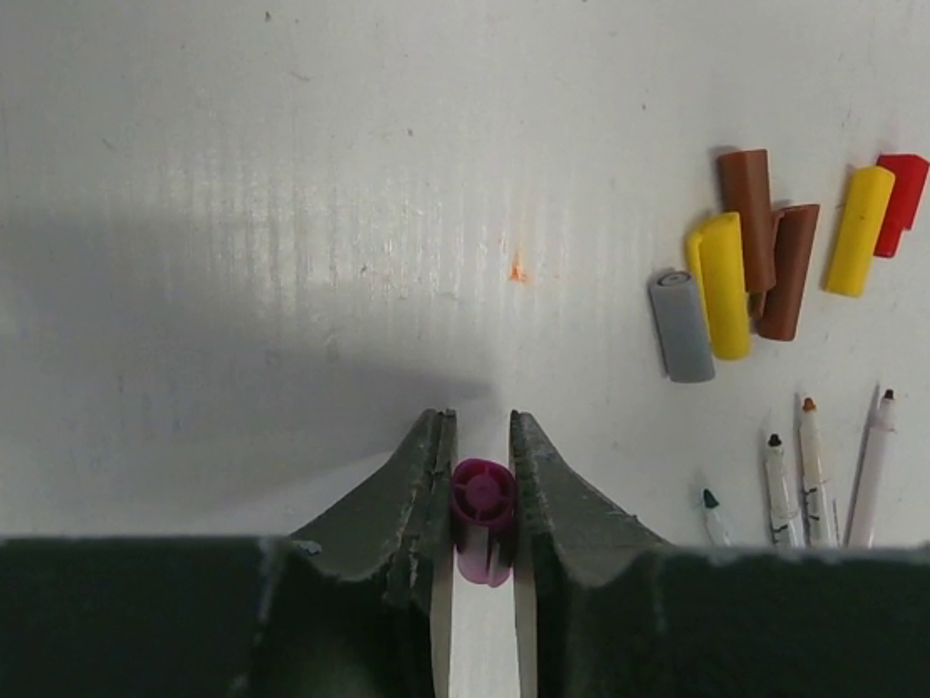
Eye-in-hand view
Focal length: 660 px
### How far are the pincers' tips from the purple pen cap? Answer in centimeters. Just the number.
3.0

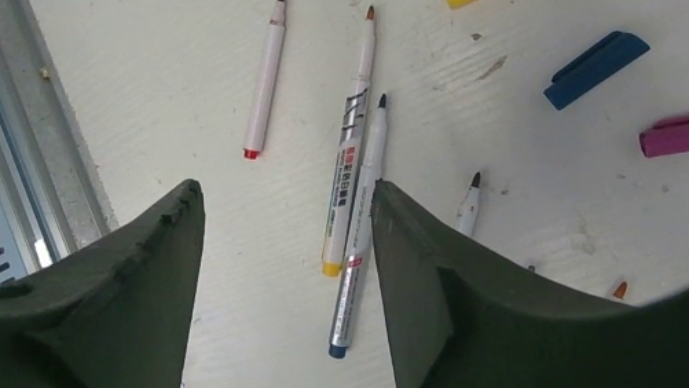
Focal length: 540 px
### How far are the pincers' tips from the pen near (356, 103)? Answer in centimeters. Just the number.
12.2

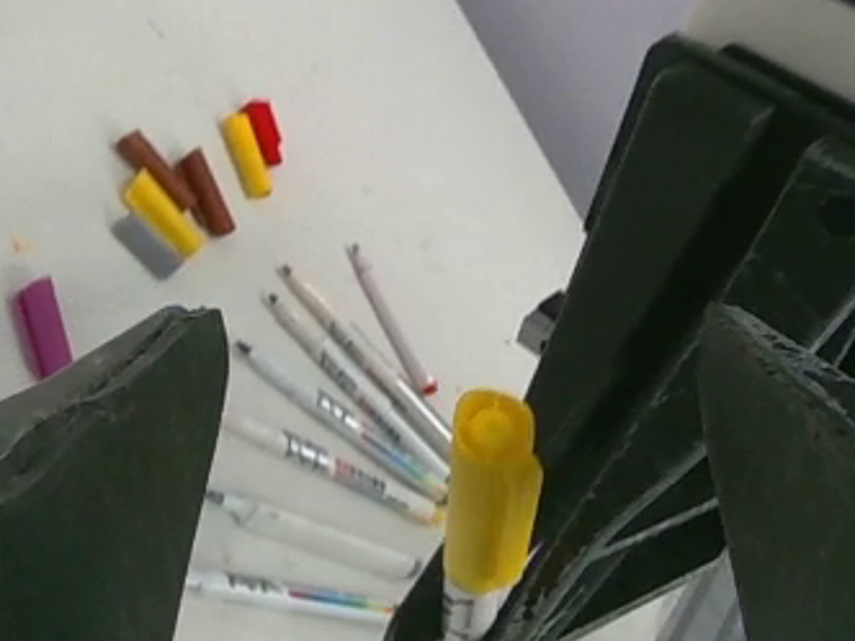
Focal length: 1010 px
### How far are the pincers' tips from the yellow cap near (493, 438)? Answer in centimeters. Just the number.
1.7

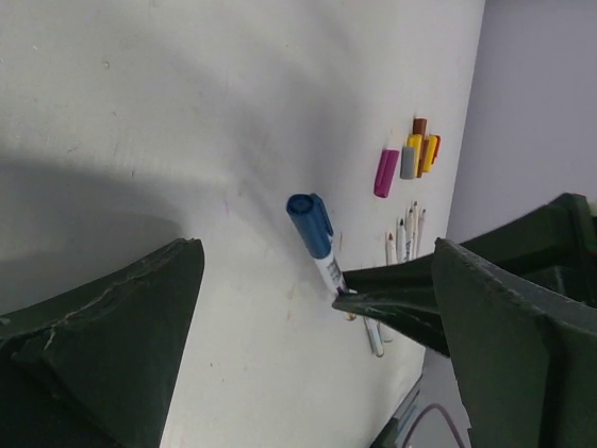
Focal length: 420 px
### How far are the pincers' tips from the purple pen cap near (391, 155)? Answer in centimeters. Just the number.
21.0

